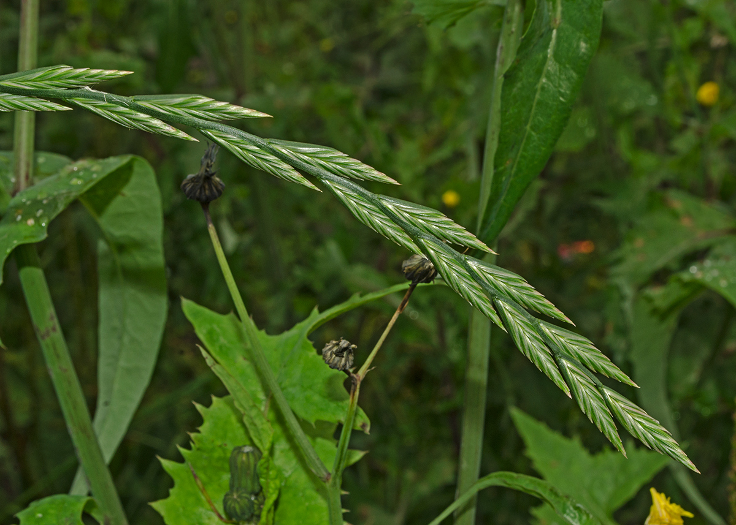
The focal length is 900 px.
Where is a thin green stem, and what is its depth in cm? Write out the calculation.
Pixel: (264, 362)
Opposite edges: (202, 206), (323, 479)
Apparent size = √((323 - 202)² + (479 - 206)²) = 299 px
Physical size ≈ 4.1 cm
Depth = focal length × physical size / apparent size = 900 × 4.1 / 299 = 12.3 cm
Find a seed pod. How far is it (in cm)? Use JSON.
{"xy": [203, 179], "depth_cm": 12.7}
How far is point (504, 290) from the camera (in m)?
0.10
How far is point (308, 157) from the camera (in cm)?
10.7
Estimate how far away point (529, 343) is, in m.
0.10
